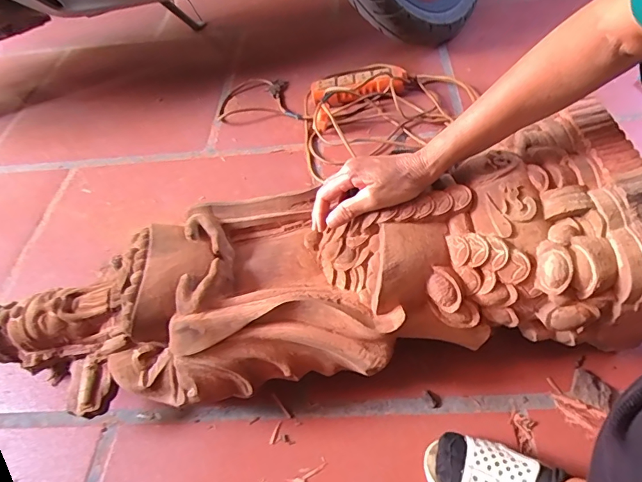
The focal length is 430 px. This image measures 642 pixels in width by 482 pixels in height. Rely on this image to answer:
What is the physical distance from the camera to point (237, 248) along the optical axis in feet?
1.826

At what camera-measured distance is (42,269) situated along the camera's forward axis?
0.752 m

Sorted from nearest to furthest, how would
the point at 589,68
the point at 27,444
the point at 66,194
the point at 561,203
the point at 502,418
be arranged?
the point at 589,68, the point at 561,203, the point at 502,418, the point at 27,444, the point at 66,194

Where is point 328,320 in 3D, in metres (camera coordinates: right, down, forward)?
(0.008, 0.086, 0.467)

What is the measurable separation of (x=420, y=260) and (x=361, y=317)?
8.6cm

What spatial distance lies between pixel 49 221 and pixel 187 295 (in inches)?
19.33

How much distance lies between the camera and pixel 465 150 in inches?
17.54

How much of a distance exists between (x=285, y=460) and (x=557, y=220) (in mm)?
410

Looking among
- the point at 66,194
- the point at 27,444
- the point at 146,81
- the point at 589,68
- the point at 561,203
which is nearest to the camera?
the point at 589,68

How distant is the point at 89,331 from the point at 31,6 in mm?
593

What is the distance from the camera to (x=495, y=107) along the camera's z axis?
0.422 m

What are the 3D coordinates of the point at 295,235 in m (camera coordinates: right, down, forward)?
(-0.031, -0.006, 0.545)

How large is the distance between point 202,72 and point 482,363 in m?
0.932

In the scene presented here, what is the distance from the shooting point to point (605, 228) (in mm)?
408

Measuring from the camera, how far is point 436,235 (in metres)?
0.455

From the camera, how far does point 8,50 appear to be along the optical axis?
112.5cm

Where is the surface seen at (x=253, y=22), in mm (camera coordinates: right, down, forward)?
(-183, -597, 1201)

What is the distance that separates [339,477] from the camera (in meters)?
0.494

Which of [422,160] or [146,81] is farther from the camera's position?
[146,81]

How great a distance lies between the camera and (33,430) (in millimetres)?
591

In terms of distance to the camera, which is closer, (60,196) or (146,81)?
(60,196)

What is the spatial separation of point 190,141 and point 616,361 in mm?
906

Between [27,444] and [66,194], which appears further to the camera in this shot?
[66,194]
